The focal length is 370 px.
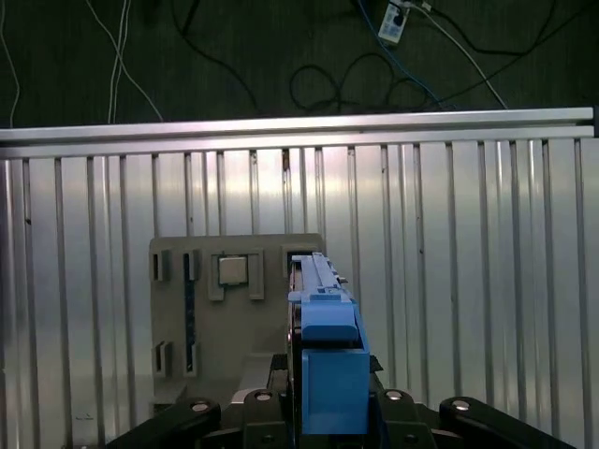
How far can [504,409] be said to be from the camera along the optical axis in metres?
0.451

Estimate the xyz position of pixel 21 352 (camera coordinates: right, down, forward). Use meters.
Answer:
(-0.338, 0.152, 0.451)

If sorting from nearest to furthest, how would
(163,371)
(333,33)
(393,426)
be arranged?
(393,426) < (163,371) < (333,33)

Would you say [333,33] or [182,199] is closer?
[182,199]

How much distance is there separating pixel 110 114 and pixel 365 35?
922 mm

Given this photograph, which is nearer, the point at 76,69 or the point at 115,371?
the point at 115,371

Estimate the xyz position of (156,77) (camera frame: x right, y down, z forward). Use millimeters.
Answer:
(-485, -524, 1273)

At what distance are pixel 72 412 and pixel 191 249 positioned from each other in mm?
252

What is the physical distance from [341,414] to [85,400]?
460 mm

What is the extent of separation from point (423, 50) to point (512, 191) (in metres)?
1.015

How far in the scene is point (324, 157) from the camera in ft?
1.485

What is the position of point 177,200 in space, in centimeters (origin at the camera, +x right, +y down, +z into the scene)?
(-14.6, -3.4, 45.3)

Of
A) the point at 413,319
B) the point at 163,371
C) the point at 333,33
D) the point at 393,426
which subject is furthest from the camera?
the point at 333,33

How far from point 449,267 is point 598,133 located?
245mm

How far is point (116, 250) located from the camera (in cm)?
45.1

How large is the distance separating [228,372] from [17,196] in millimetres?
337

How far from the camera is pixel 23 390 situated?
0.451 meters

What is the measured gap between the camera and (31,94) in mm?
1286

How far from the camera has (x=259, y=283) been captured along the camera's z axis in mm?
436

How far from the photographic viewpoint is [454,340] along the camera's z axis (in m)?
0.453

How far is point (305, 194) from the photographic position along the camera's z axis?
454mm

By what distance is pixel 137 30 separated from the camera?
1275 millimetres
